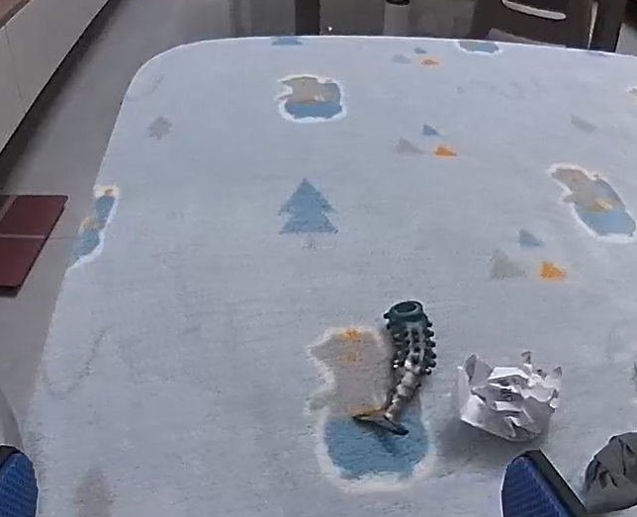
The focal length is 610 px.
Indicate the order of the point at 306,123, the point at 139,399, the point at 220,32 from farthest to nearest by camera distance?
1. the point at 220,32
2. the point at 306,123
3. the point at 139,399

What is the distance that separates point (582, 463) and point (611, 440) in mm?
18

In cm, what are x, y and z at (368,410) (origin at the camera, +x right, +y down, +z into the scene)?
(2.3, 6.8, 26.4)

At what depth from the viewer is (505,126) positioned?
1.554 ft

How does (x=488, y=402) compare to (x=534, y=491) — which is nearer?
(x=534, y=491)

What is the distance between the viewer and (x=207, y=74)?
1.721ft

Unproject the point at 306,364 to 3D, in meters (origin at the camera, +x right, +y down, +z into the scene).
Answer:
(-0.006, 0.050, 0.283)

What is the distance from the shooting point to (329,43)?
588mm

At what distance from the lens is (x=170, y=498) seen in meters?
0.226

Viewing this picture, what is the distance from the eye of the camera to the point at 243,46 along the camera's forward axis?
22.69 inches

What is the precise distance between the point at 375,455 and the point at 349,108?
31.0cm

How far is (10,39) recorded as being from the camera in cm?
91.8

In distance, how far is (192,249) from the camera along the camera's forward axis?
1.125 ft

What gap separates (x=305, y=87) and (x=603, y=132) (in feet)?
0.863

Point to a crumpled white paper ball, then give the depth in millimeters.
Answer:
[507,396], 246 millimeters

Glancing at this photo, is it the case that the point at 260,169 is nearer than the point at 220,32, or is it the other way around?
the point at 260,169

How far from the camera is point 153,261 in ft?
1.093

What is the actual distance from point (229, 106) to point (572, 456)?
0.363 m
